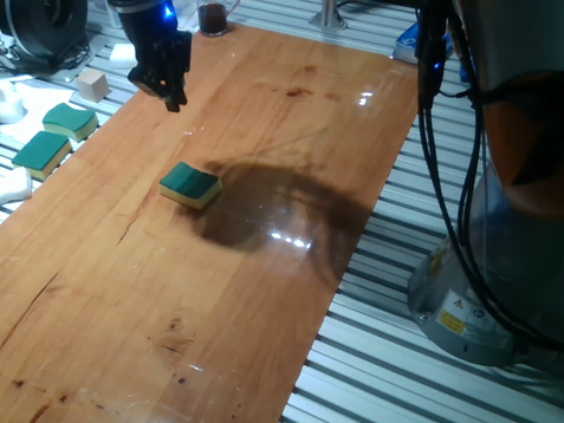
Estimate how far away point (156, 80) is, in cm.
80.0
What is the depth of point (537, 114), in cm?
47.3
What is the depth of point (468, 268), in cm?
68.4
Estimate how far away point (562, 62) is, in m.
0.453
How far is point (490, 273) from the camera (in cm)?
66.3
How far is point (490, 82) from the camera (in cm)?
49.5
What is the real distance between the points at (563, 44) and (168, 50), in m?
0.506
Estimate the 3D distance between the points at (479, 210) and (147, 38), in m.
0.484
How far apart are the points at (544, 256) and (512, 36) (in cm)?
29.7
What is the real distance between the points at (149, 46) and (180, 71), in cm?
7.8
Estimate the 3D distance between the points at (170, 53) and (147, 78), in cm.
6.2
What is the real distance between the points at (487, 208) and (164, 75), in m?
0.468
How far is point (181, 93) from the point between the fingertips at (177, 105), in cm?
1.9
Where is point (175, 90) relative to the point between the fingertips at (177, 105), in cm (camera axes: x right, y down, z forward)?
-0.3, -2.3, -0.3
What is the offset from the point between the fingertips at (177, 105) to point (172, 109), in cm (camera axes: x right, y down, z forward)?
-0.6, 1.0, -2.2
